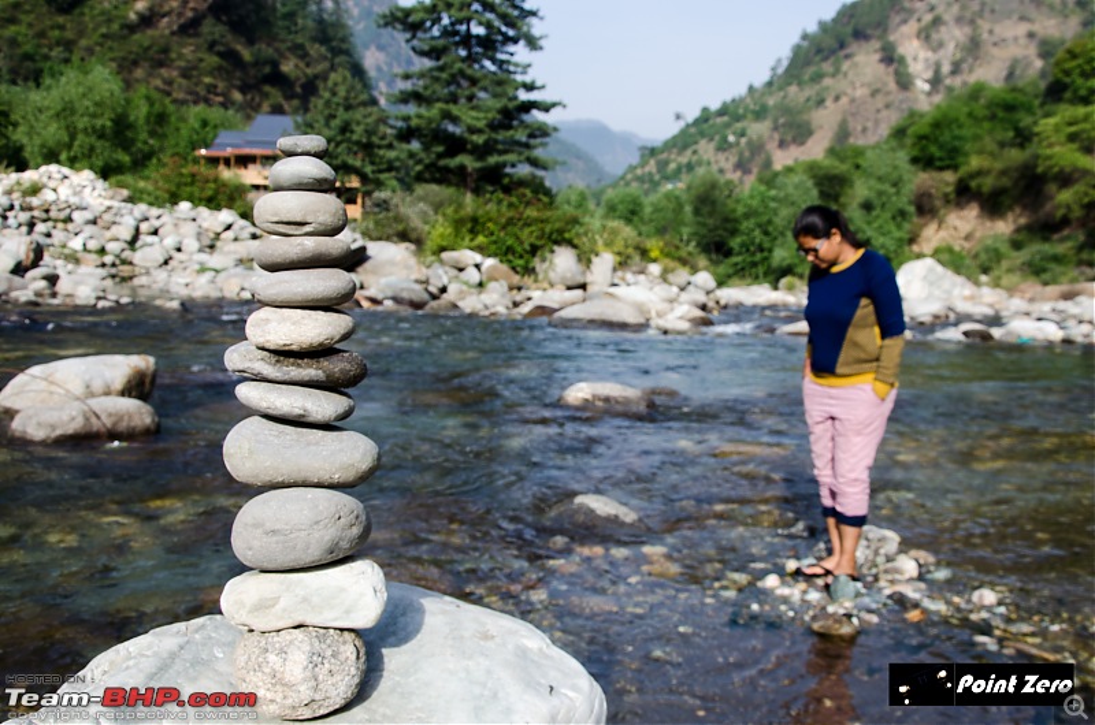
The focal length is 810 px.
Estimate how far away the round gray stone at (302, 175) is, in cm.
311.3
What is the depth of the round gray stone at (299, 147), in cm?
314.1
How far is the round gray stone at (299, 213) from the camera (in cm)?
310.4
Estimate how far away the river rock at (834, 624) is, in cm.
461.3
